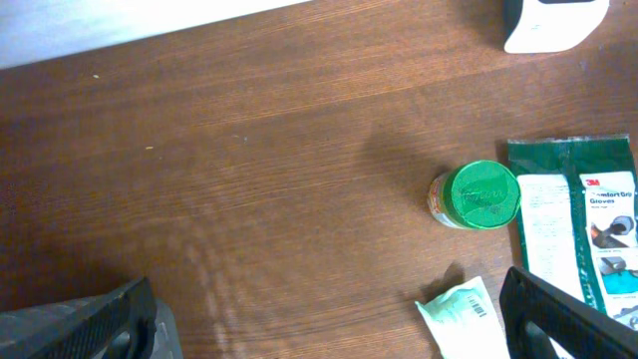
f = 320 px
how far is the barcode off the gripper centerline, left or right? In metres, please. Answer: It's 0.167 metres to the right.
Depth of the barcode from the viewer? In metres, please. Answer: That's 0.344 metres.
